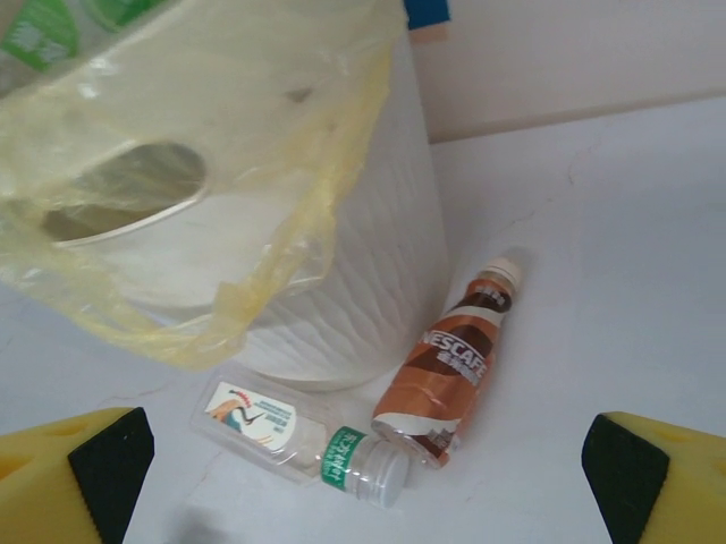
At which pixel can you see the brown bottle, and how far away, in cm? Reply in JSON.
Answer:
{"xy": [449, 368], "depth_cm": 29.2}

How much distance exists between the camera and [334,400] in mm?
350

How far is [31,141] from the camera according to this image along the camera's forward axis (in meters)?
0.130

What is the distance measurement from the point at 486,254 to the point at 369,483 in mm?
214

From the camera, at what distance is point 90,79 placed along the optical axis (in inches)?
4.88

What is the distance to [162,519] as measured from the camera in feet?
1.179

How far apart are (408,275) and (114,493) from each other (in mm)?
238

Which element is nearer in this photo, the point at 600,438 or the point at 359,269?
the point at 600,438

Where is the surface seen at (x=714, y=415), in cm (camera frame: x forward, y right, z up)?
(27.6, 22.1, -9.0)

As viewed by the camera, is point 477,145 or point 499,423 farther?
point 477,145

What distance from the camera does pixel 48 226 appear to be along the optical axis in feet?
0.518

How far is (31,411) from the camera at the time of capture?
473mm

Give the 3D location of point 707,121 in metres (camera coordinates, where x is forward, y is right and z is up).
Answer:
(0.389, 0.306, 0.133)

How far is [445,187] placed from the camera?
450 mm

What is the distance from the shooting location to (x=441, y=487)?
0.304 meters

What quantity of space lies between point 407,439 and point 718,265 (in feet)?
0.857

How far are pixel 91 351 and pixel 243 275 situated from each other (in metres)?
0.402

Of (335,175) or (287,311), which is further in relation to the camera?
(287,311)
